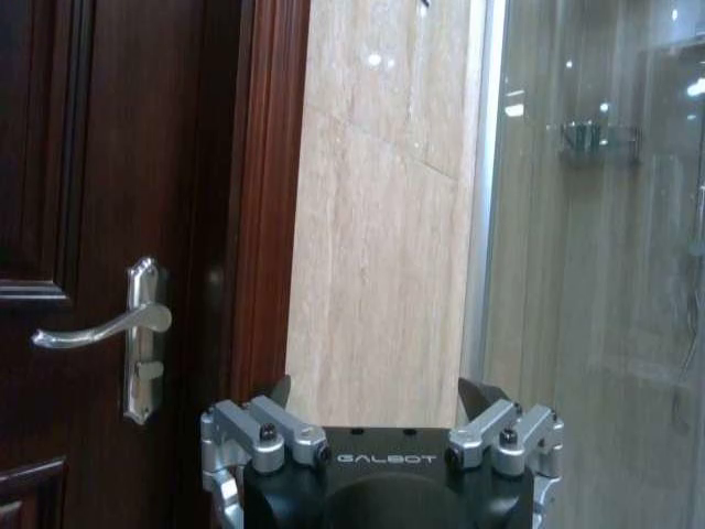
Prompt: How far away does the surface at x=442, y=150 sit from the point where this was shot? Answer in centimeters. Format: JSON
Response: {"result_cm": 69.0}

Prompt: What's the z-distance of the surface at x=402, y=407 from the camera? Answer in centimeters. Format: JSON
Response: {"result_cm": 65.3}

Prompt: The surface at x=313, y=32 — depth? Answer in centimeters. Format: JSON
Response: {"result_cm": 46.1}

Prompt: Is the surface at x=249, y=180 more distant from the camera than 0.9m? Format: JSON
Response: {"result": false}

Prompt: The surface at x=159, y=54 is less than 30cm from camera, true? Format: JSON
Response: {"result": false}

